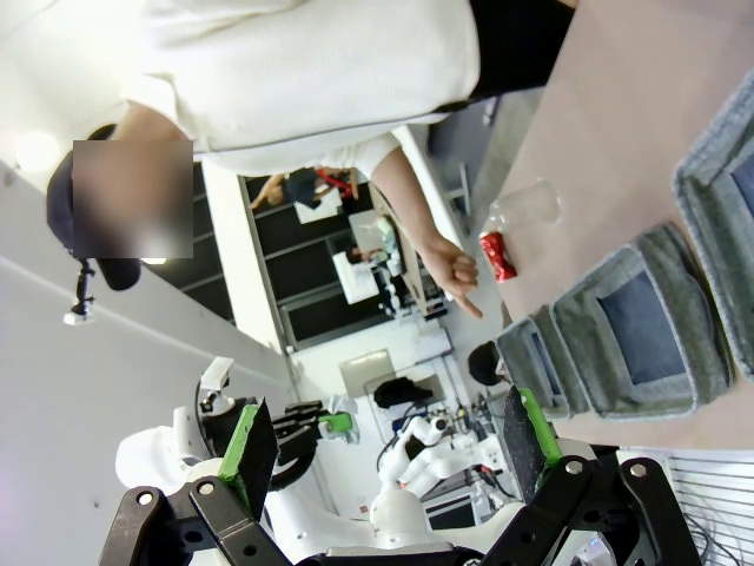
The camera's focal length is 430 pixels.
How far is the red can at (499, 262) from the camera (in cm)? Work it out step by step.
Physical span ≈ 12.0 cm
Edge pixels: (487, 231), (506, 279)
Span in the image = √((506 - 487)² + (279 - 231)²) = 52 px
Distance from the camera = focal length × physical span / span in the image = 430 × 12.0 / 52 = 99.2 cm
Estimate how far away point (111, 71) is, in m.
2.91
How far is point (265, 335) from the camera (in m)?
5.17
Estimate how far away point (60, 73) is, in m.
2.61
